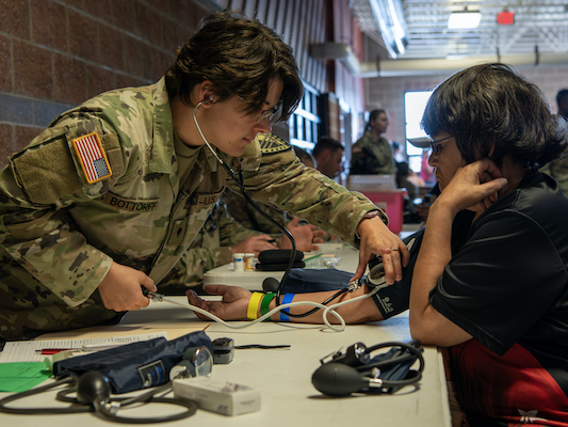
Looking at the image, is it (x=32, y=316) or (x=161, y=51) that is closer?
(x=32, y=316)

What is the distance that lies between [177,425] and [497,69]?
3.08ft

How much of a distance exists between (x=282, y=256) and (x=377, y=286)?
0.55 meters

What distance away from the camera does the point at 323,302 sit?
1.32 m

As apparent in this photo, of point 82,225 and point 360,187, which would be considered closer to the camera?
point 82,225

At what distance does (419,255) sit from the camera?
3.75 feet

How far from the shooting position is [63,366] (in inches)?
35.3

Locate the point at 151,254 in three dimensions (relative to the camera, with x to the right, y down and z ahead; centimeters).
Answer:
(-32, 10, 135)

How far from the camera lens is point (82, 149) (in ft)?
3.40

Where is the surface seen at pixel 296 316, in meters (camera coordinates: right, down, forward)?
(0.03, 0.23, 1.27)

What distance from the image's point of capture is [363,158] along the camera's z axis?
6.79m

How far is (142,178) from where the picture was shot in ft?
4.01

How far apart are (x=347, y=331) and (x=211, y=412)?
0.50 metres

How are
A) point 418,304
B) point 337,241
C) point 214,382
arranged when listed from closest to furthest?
point 214,382 → point 418,304 → point 337,241

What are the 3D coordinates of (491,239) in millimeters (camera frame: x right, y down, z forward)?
(376, 47, 1011)

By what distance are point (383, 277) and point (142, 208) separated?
1.82 ft

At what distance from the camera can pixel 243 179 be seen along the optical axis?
155 cm

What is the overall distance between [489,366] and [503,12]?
9.05m

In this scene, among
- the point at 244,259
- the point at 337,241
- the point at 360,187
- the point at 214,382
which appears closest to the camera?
the point at 214,382

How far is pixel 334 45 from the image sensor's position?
8108 mm

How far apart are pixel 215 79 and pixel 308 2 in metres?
6.87

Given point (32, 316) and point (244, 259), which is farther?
point (244, 259)

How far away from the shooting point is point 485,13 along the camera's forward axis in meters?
9.69
